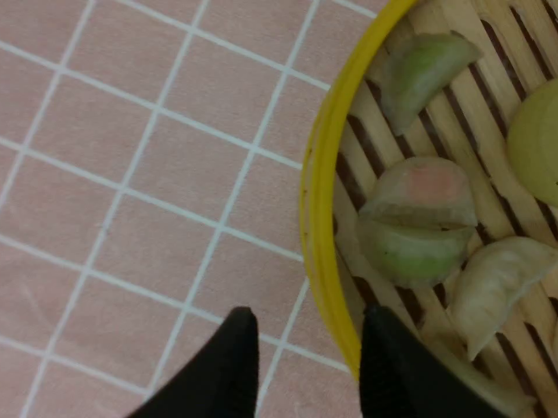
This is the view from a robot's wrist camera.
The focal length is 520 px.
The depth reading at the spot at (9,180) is 0.230 meters.
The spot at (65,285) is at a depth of 0.230 meters.
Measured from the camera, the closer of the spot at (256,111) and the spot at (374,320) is the spot at (374,320).
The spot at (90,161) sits 0.232 meters from the camera.
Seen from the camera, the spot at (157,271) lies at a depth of 0.232 meters.
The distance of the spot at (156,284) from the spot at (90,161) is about 0.061 meters.
